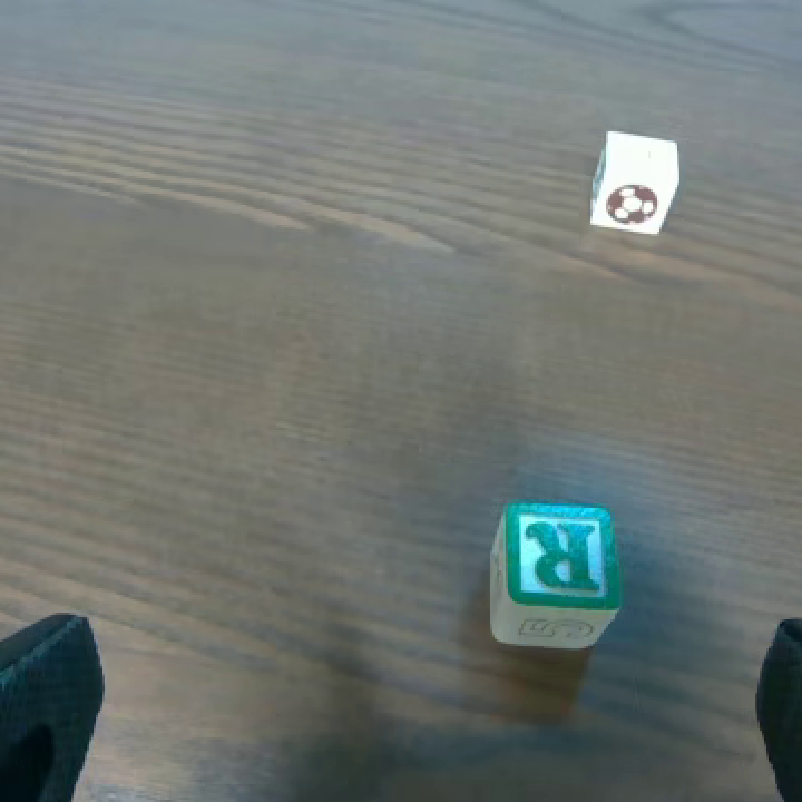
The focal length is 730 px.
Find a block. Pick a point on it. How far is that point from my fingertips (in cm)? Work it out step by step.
Where the fingertips would meet: pixel (417, 658), depth ≈ 9.5 cm
Block: pixel (555, 571), depth ≈ 19.0 cm
Forward = object depth − fingertip depth = 19.0 − 9.5 = 9.5 cm
Right of the fingertips ≈ 3.5 cm
Down from the fingertips ≈ 1.1 cm
Total distance = √(forward² + right² + down²) = √(9.5² + 3.5² + 1.1²) = 10.2 cm
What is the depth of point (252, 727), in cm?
19.1
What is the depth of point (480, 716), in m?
0.196
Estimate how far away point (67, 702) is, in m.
0.089
